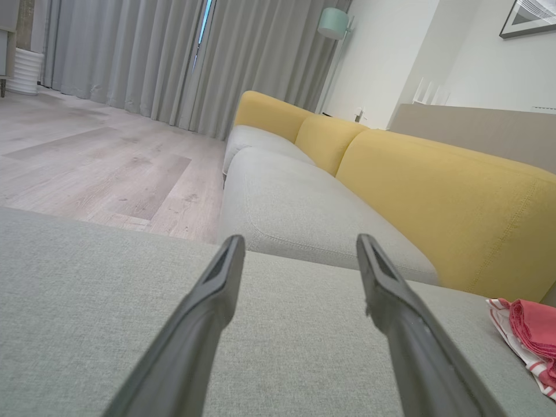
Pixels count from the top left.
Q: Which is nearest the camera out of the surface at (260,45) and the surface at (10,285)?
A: the surface at (10,285)
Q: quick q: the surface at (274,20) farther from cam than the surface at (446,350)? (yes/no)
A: yes
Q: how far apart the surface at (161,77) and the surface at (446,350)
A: 373 cm
